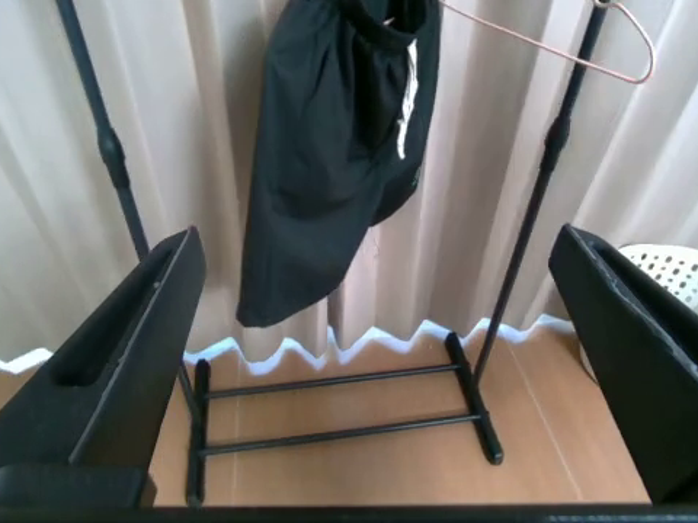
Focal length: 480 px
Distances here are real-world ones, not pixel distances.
As the crow flies, the point at [218, 347] to the point at [356, 298] is 0.44m.
The scene depth at the point at [207, 204] is 1.03m.
The range from the camera to the point at [356, 298] is 1.30m.
The point at [297, 424] is at a depth of 1.28m.
